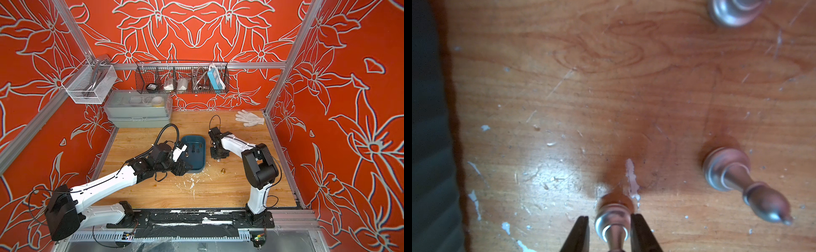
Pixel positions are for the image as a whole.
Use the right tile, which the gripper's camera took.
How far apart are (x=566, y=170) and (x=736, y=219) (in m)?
0.119

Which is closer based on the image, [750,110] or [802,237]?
[750,110]

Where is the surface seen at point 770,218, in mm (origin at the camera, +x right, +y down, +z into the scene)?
(65, 36, 73)

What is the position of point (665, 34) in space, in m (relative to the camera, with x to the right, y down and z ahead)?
(0.026, -0.043, 0.087)

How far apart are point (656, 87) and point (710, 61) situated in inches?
1.19

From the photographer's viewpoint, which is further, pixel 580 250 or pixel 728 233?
pixel 728 233

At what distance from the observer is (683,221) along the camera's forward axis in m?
0.118

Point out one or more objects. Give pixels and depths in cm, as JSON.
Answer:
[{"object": "desk", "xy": [609, 83], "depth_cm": 9.2}, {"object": "silver pawn", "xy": [611, 229], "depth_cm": 9.7}]

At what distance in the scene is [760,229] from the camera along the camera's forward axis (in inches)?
4.82

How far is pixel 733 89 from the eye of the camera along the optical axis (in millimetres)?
96

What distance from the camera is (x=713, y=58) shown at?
9.1cm

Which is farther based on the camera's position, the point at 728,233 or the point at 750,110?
the point at 728,233

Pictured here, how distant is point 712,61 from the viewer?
92 mm

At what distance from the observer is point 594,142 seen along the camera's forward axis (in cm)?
10.1

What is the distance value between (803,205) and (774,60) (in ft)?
0.314

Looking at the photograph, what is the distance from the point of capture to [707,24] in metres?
0.087

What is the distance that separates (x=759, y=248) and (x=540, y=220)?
15.8 cm

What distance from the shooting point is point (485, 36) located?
0.276 feet
